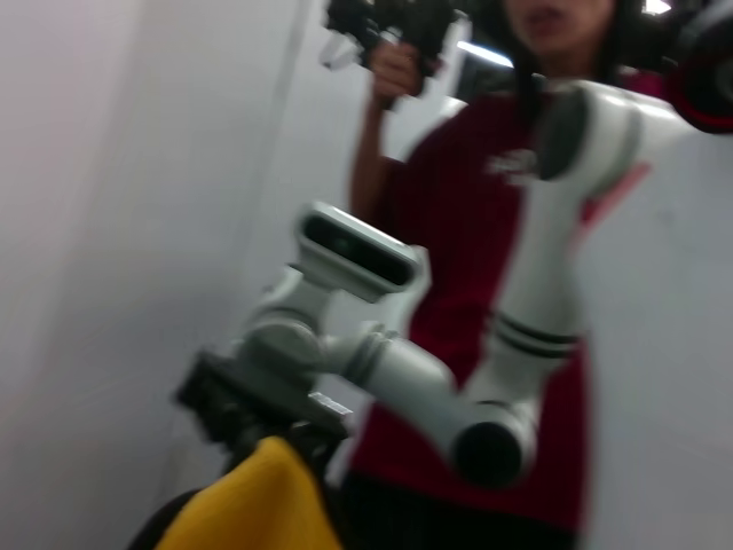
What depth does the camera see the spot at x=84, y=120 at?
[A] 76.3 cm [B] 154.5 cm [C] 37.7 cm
[A]
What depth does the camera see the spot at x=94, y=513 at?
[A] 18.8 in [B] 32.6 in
[B]
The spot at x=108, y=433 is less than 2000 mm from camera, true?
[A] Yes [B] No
[A]
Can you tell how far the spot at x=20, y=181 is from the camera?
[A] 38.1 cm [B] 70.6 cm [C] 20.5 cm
[B]
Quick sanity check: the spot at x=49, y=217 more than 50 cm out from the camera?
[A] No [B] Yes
[B]
